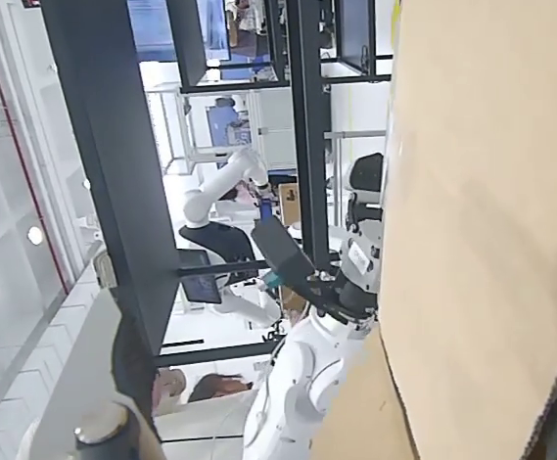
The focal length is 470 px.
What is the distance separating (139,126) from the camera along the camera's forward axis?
0.890 m

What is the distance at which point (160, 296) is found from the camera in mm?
905

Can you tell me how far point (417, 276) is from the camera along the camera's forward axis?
18.5 centimetres

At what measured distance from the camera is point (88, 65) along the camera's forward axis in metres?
0.714

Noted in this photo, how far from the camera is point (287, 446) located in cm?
55.2
